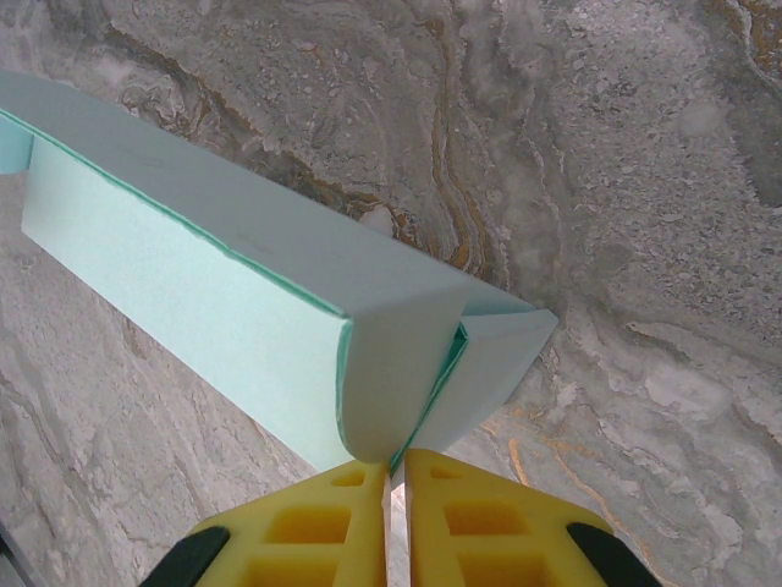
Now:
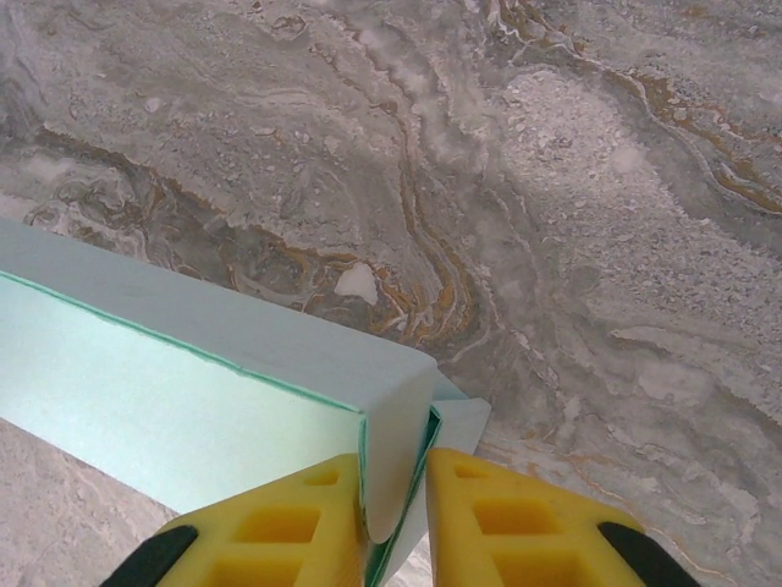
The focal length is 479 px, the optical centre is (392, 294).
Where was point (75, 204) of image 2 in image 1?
[135, 110]
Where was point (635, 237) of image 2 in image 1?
[685, 219]
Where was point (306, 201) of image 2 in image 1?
[337, 131]
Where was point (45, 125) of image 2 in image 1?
[112, 23]
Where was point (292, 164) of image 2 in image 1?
[329, 87]
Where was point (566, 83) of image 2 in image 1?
[648, 8]
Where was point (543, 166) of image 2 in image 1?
[594, 118]
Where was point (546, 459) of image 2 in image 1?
[529, 439]
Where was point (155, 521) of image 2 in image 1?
[187, 414]
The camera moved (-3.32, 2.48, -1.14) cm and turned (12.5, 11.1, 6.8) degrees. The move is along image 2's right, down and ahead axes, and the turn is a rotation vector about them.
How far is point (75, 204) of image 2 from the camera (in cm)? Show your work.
In image 1: (135, 110)
Lens distortion: small
Without the rotation = (135, 110) rotated by (-12.5, -11.1, -6.8) degrees = (3, 245)
Disparity in x = 3 - 75 = -72 px
Pixels from centre = 3 - 392 = -389 px
Depth = (focal length · move right - pixels from centre · move ahead) / disparity = (479 · (-3.32) - (-389) · (-1.14)) / (-72) = (-1590.28 - 443.46) / (-72) = -2033.74 / (-72) = 28.2 cm
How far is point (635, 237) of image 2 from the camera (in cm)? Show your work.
In image 1: (685, 219)
Lens distortion: small
Without the rotation = (685, 219) rotated by (-12.5, -11.1, -6.8) degrees = (563, 301)
Disparity in x = 563 - 635 = -72 px
Pixels from centre = 563 - 392 = 171 px
Depth = (focal length · move right - pixels from centre · move ahead) / disparity = (479 · (-3.32) - 171 · (-1.14)) / (-72) = (-1590.28 - (-194.94)) / (-72) = -1395.34 / (-72) = 19.4 cm
